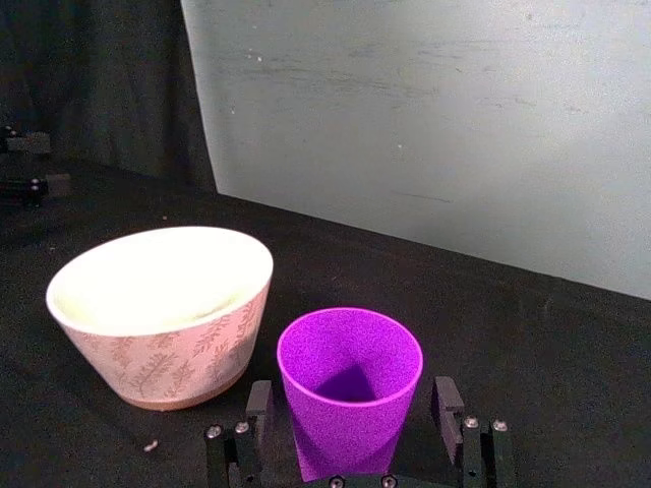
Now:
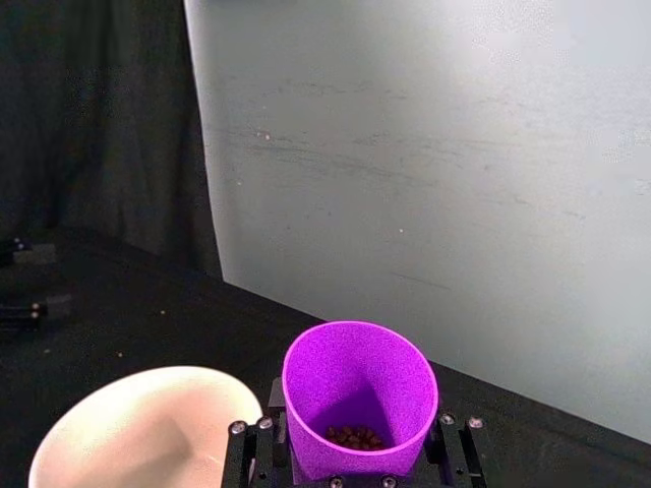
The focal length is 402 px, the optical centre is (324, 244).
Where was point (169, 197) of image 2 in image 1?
[162, 128]
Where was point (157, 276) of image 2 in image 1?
[153, 191]
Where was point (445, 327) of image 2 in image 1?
[445, 244]
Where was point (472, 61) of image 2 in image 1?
out of view
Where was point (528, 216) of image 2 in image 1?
[530, 117]
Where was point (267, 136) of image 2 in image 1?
[258, 58]
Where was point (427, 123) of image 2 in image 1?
[425, 25]
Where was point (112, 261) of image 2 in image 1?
[107, 182]
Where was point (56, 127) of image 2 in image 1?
[37, 51]
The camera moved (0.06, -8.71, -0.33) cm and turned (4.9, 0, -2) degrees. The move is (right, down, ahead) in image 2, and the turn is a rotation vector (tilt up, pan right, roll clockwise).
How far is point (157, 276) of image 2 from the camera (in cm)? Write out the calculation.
Match in image 1: (153, 191)
Lens distortion: small
Without the rotation = (153, 191) rotated by (-4.9, 0, 2) degrees = (156, 220)
Parallax in y = 220 - 276 = -56 px
Pixels from centre = 220 - 244 = -24 px
Depth = (focal length · move down - pixels from centre · move ahead) / parallax = (402 · (-8.71) - (-24) · (-0.33)) / (-56) = (-3501.42 - 7.92) / (-56) = -3509.34 / (-56) = 62.7 cm
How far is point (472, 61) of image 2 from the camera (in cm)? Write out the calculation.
Match in image 1: out of view, so can't triangulate
Depth by eye ≈ 61.2 cm
